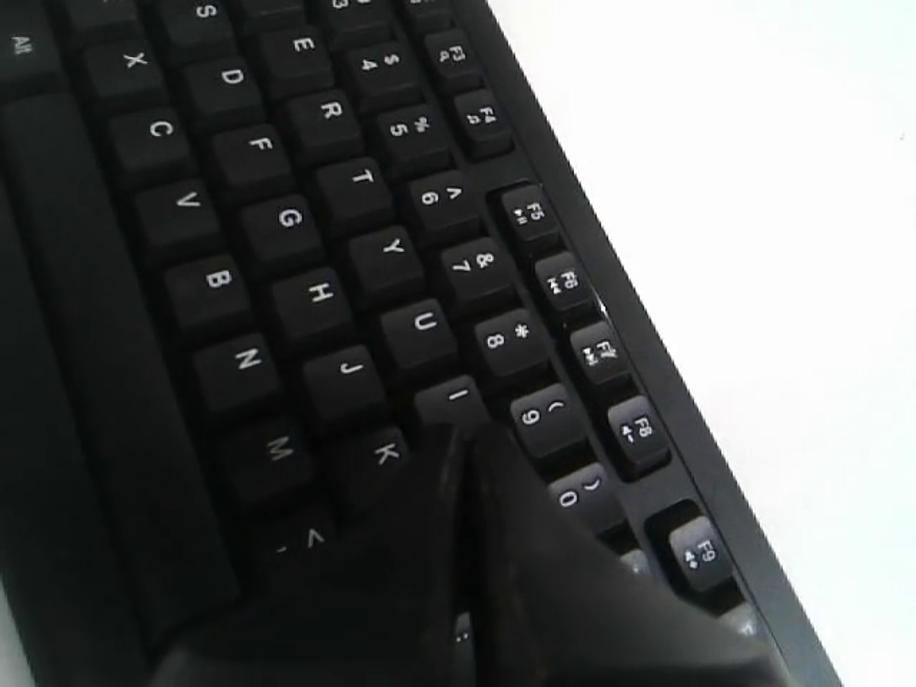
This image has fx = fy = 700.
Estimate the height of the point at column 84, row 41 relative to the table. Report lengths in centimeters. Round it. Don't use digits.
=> two centimetres
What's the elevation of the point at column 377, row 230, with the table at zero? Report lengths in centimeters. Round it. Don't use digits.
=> two centimetres
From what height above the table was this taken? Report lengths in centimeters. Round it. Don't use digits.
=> seventeen centimetres
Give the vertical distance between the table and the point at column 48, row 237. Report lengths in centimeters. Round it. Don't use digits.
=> two centimetres
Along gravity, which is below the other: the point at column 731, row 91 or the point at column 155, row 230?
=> the point at column 731, row 91
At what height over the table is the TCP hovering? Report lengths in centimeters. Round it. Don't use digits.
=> five centimetres
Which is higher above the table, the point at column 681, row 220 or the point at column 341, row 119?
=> the point at column 341, row 119
